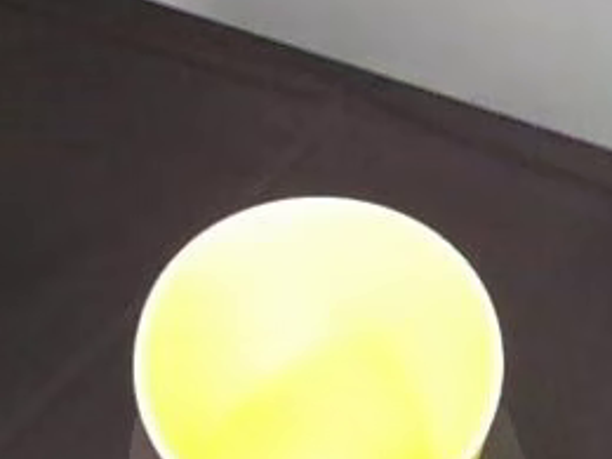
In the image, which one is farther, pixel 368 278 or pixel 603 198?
pixel 603 198

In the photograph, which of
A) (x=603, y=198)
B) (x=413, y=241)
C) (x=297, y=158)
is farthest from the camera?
(x=297, y=158)

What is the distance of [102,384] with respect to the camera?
0.409 meters

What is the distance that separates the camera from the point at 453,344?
0.172m

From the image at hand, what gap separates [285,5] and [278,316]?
82.8 centimetres

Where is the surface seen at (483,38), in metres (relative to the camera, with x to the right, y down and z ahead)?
(0.162, -0.175, 0.844)

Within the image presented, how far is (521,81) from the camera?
0.846 meters

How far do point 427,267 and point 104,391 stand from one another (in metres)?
0.268

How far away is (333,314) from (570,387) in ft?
0.814

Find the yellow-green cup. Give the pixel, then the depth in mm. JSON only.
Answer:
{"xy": [323, 415], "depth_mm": 194}

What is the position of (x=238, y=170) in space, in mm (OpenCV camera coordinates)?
(-38, -33, 515)

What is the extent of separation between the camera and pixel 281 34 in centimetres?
99.7

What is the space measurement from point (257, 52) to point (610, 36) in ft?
1.086

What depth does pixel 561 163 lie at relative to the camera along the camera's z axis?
1.662 ft

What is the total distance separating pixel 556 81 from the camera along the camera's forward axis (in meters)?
0.826

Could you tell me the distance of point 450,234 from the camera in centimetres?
47.1

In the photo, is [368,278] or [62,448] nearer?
[368,278]

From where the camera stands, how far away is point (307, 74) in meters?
0.583
